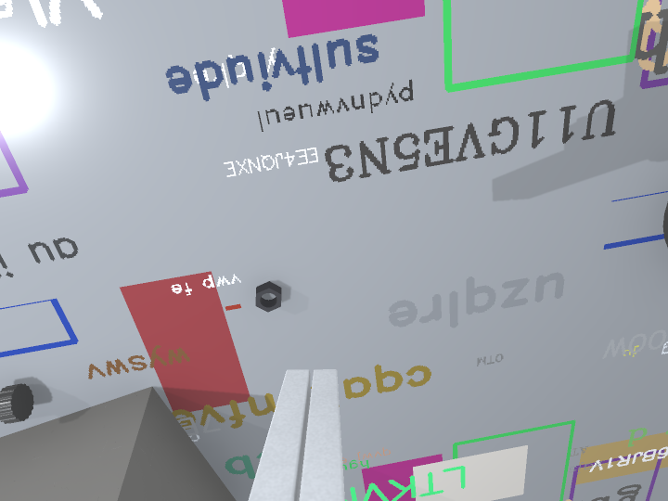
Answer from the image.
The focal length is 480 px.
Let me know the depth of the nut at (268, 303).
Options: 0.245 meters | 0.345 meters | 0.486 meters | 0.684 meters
0.245 meters

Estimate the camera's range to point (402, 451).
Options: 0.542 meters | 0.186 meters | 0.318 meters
0.318 meters

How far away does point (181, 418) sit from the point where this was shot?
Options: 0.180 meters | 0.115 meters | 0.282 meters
0.282 meters

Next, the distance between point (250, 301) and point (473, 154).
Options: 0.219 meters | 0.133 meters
0.133 meters

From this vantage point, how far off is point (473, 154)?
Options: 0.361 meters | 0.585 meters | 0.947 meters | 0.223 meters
0.223 meters

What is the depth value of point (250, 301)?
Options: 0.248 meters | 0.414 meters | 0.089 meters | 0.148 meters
0.248 meters

